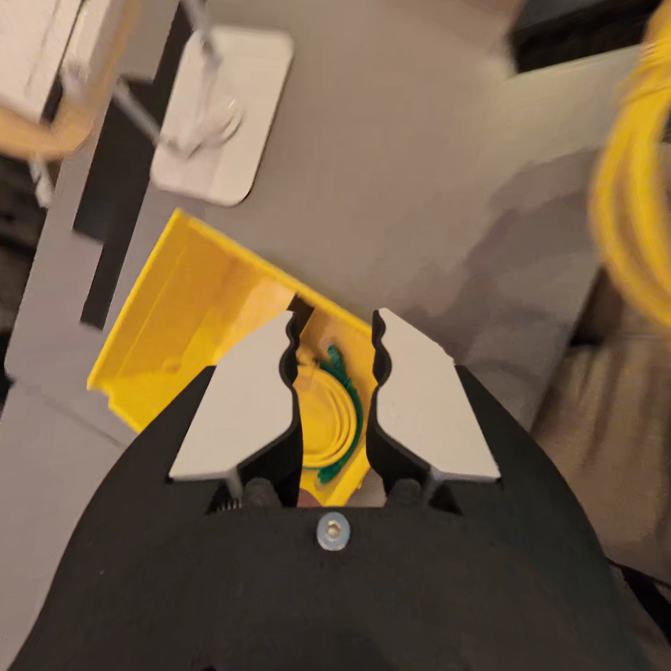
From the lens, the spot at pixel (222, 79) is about 377mm away.
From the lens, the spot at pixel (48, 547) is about 457mm away.
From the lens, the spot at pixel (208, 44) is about 357mm away.
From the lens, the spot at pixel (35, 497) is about 464mm away.
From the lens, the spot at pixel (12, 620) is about 475mm away.
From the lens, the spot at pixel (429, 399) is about 80mm away.
